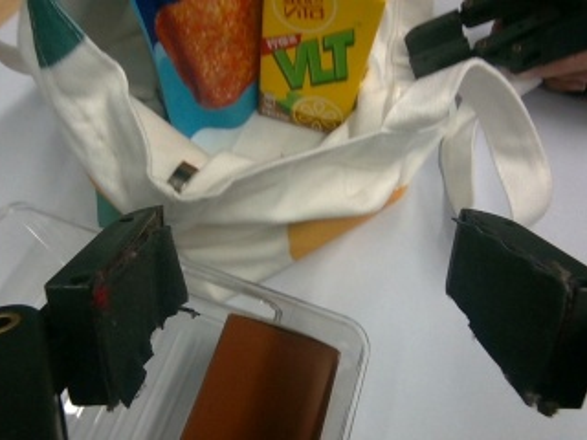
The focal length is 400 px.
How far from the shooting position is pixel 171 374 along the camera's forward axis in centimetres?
20.3

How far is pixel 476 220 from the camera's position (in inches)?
3.66

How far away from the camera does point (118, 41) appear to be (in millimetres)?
225

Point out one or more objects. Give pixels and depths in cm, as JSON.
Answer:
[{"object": "brown block", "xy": [261, 380], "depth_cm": 15.1}]

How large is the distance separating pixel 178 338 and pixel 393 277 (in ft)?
0.42

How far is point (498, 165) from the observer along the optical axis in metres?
0.21

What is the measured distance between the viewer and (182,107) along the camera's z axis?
0.24m

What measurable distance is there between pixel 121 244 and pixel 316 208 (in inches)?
4.91

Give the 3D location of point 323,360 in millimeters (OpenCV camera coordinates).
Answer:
(12, 55, 156)

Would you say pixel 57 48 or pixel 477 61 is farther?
pixel 477 61

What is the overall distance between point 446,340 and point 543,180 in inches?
3.89

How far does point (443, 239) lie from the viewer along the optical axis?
10.16 inches

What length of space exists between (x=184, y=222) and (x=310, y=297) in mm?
100

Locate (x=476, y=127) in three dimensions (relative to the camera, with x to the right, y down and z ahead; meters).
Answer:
(0.128, -0.065, 0.285)

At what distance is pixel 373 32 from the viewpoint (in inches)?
8.29

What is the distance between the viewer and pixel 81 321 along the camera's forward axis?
2.52 inches

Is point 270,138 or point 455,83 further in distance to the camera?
point 270,138

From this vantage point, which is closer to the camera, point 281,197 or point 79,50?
point 79,50
